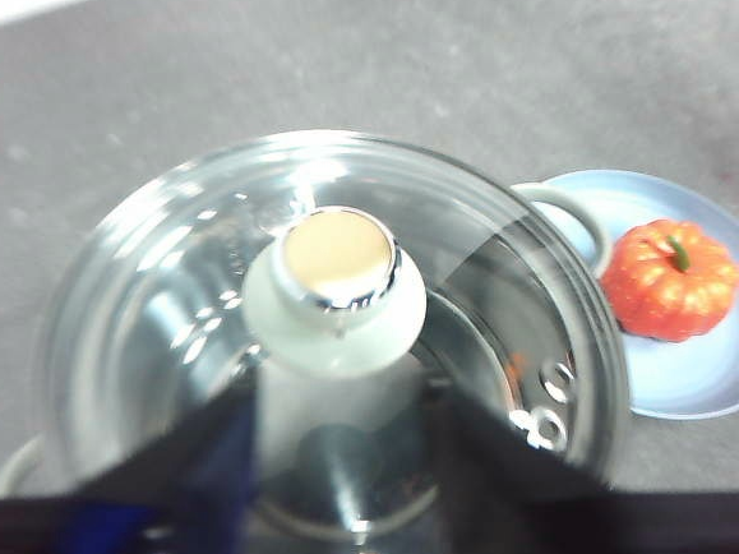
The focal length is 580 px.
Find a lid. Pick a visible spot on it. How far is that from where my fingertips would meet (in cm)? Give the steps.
Where the fingertips would meet: at (339, 384), depth ≈ 13.3 cm
Lid: at (414, 276), depth ≈ 23.1 cm
Ahead = object depth - fingertip depth = 23.1 - 13.3 = 9.8 cm
Right of the fingertips ≈ 3.0 cm
Down from the fingertips ≈ -2.3 cm
Total distance = √(ahead² + right² + down²) = √(9.8² + 3.0² + (-2.3)²) = 10.5 cm
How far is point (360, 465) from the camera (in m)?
0.245
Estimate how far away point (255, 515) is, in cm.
23.8
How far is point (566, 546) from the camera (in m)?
0.067
